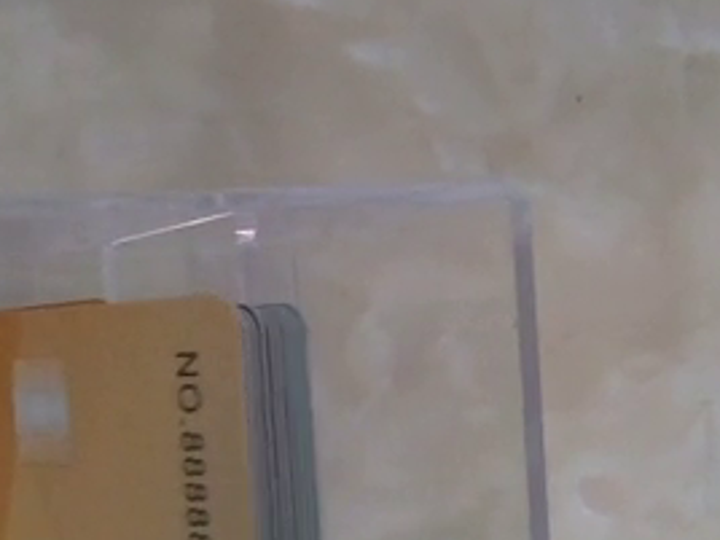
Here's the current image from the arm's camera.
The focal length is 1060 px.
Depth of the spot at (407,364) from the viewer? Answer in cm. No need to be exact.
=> Roughly 19cm
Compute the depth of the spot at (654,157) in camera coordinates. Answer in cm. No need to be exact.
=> Roughly 22cm
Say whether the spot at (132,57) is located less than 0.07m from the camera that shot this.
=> Nope
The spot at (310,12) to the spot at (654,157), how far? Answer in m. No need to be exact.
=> Roughly 0.08m
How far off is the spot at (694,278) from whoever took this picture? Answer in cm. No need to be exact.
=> Roughly 23cm
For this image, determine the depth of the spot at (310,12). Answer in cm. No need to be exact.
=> Roughly 19cm
